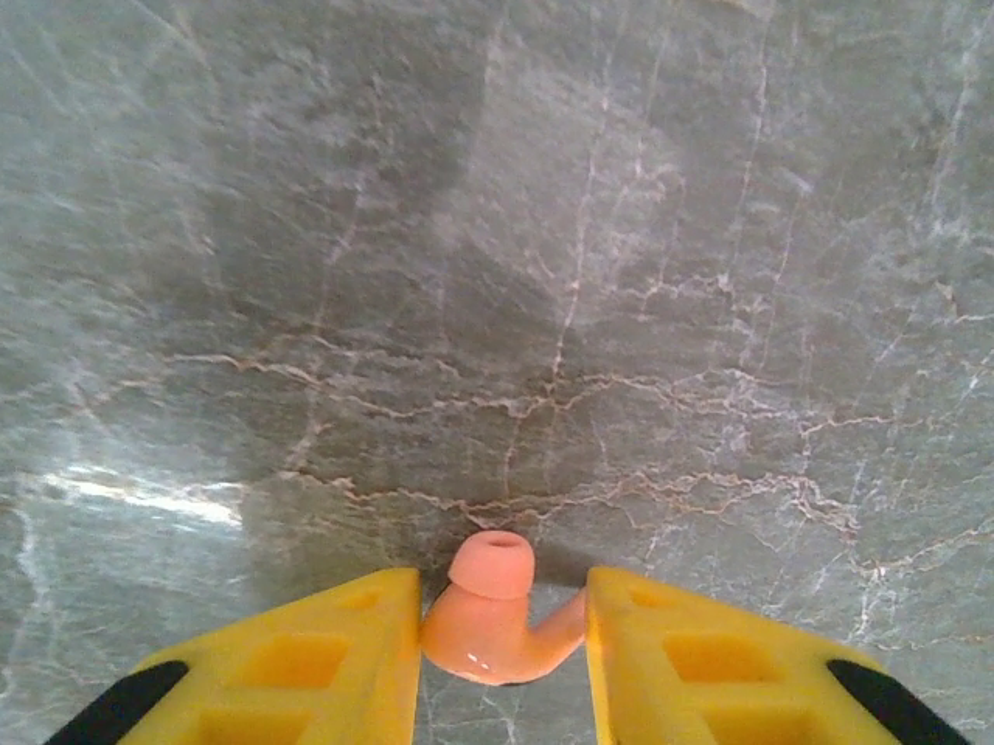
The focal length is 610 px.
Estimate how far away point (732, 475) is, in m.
0.102
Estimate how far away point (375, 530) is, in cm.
9.1
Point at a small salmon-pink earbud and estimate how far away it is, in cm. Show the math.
Location: (477, 637)
Edges: (478, 682), (534, 568)
Apparent size = √((534 − 478)² + (682 − 568)²) = 127 px
Real size ≈ 1.9 cm
Distance from the camera = focal length × real size ÷ apparent size = 610 × 1.9 ÷ 127 = 9.1 cm
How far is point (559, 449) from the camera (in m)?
0.093
